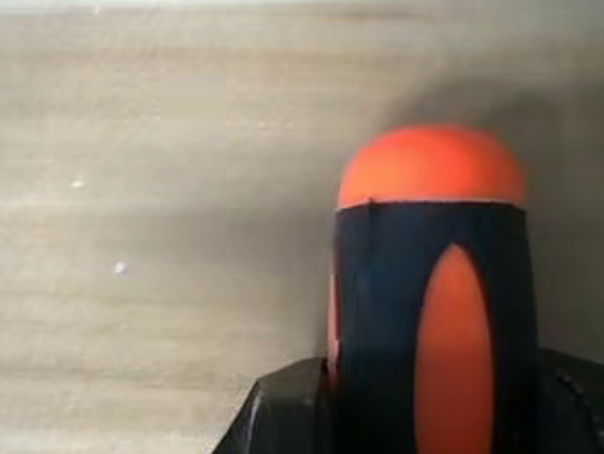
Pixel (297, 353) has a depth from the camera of 0.115 m.
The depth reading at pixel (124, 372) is 0.122 m.
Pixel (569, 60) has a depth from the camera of 0.120 m.
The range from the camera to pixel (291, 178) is 0.123 m.
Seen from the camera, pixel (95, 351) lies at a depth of 0.124 m.
